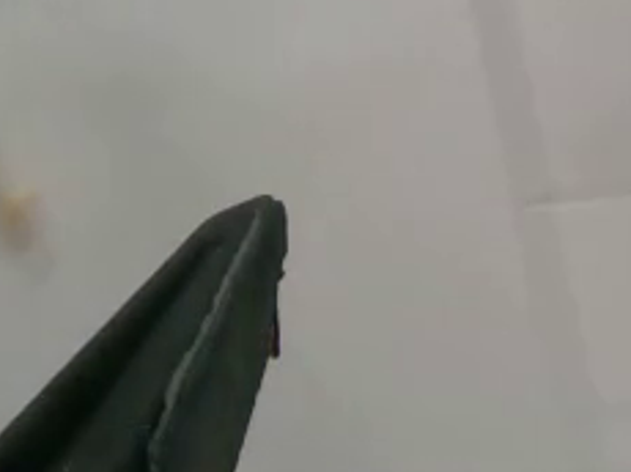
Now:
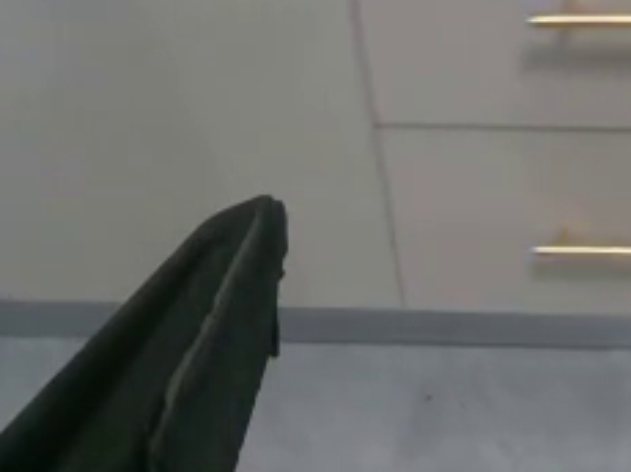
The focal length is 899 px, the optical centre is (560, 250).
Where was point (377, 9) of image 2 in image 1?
[590, 340]
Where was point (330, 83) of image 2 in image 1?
[545, 397]
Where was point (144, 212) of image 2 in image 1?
out of view
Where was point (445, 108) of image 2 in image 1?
out of view
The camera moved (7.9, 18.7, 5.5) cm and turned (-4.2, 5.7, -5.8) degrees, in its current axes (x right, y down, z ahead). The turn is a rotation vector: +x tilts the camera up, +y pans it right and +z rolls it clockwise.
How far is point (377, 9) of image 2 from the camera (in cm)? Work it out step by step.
Same point in image 1: (590, 340)
Lens distortion: small
Corrected for the turn = (590, 340) rotated by (4.2, -5.7, 5.8) degrees = (495, 272)
Parallax in y = 272 - 9 = 263 px
Pixels from centre = 272 - 250 = 22 px
Depth = (focal length * move down - pixels from centre * move ahead) / parallax = (899 * 18.7 - 22 * 5.5) / 263 = (16811.3 - 121) / 263 = 16690.3 / 263 = 63.5 cm
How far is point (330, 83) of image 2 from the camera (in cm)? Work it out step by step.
Same point in image 1: (545, 397)
Lens distortion: small
Corrected for the turn = (545, 397) rotated by (4.2, -5.7, 5.8) degrees = (444, 324)
Parallax in y = 324 - 83 = 241 px
Pixels from centre = 324 - 250 = 74 px
Depth = (focal length * move down - pixels from centre * move ahead) / parallax = (899 * 18.7 - 74 * 5.5) / 241 = (16811.3 - 407) / 241 = 16404.3 / 241 = 68.1 cm
